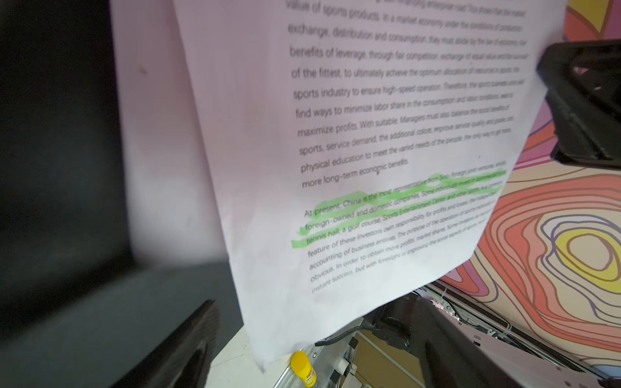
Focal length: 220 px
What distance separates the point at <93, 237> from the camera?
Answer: 76 millimeters
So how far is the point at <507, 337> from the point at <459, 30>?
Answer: 826 millimeters
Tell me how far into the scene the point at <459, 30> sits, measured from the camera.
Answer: 99 millimeters
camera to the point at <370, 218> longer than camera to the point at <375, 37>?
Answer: yes
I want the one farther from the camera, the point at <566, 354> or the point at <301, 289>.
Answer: the point at <566, 354>
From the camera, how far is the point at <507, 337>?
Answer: 603 millimeters
